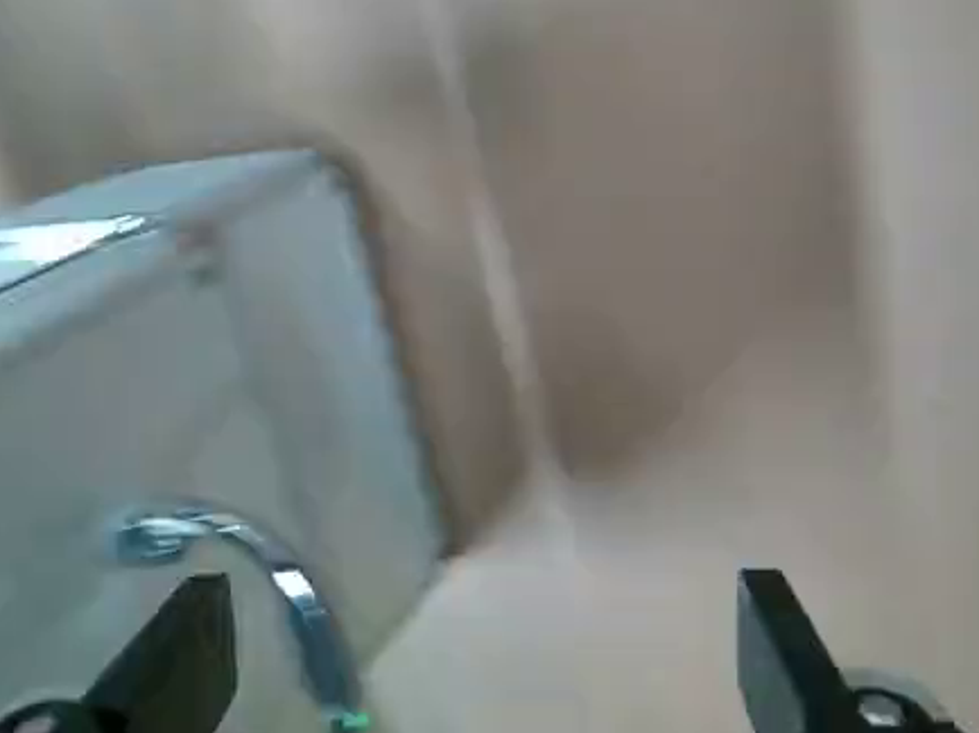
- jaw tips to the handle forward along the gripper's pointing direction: 141 millimeters
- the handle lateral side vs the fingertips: Left
